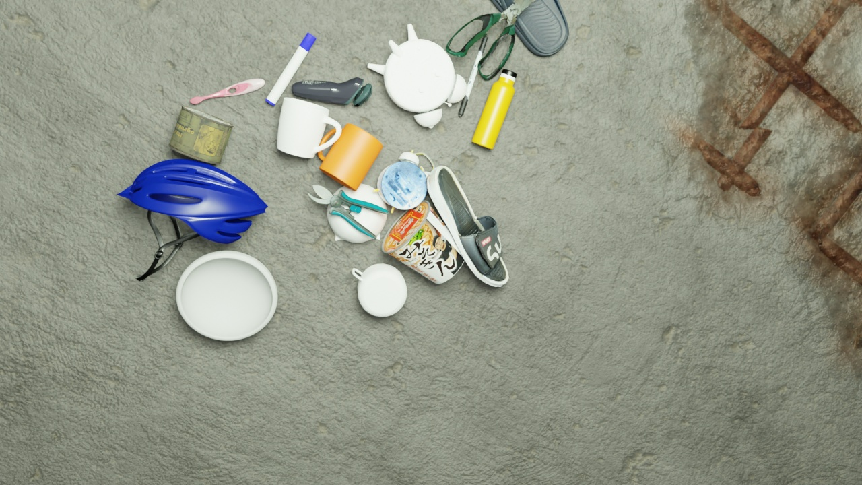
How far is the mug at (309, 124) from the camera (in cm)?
109.5
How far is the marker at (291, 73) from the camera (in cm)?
110.2
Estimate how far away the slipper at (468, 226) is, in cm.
115.8
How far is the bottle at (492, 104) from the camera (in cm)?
115.0
